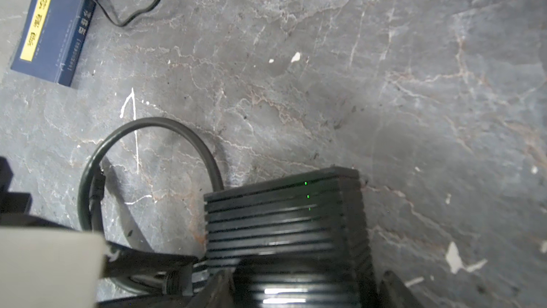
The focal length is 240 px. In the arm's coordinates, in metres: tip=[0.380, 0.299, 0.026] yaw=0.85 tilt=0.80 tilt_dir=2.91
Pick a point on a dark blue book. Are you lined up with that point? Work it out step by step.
Dark blue book: pixel (60, 14)
Spot straight below the gripper: (302, 282)
Gap right in the image ≈ -0.303 m
Gap up in the image ≈ 0.222 m
Image right, in the arm's axes = (cos(yaw), sin(yaw)) = (cos(0.85), sin(0.85)) = (0.660, 0.751)
Image up, in the arm's axes = (-sin(yaw), cos(yaw)) = (-0.751, 0.660)
Move = gap right × image right + gap up × image up = -0.303 × (0.660, 0.751) + 0.222 × (-0.751, 0.660) = (-0.367, -0.081) m
New position = tip + move = (0.380, 0.299) + (-0.367, -0.081) = (0.013, 0.218) m
Distance to move = √((-0.367)² + (-0.081)²) = 0.376 m
Lined up (within 0.02 m)? 0.376 ≥ 0.02, so no
